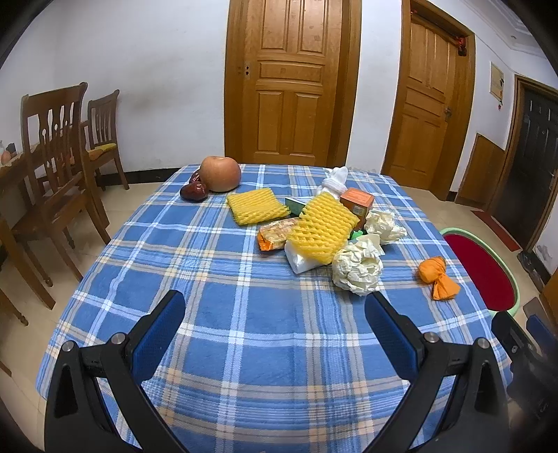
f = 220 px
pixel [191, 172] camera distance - 0.46 m
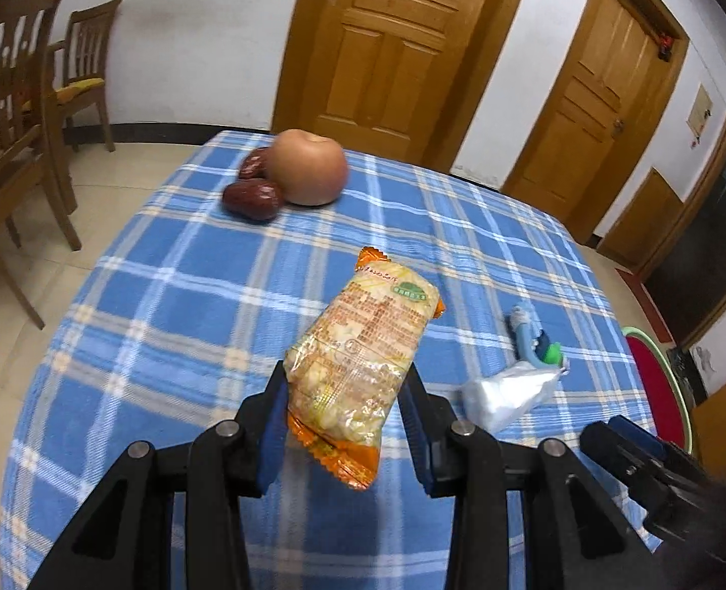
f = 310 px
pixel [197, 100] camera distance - 1.18 m
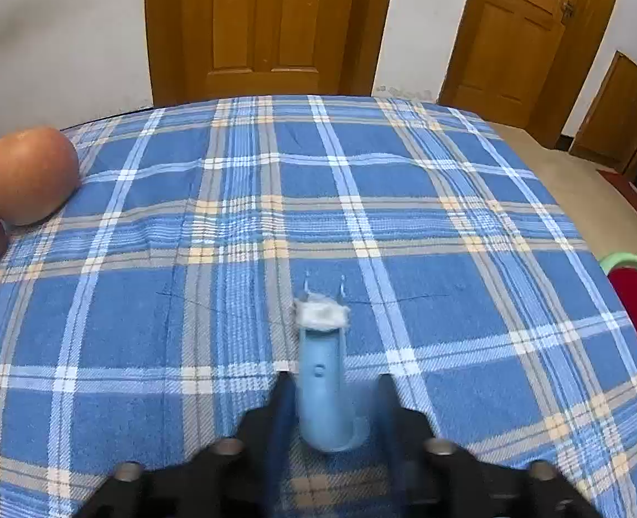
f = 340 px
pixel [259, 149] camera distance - 0.23 m
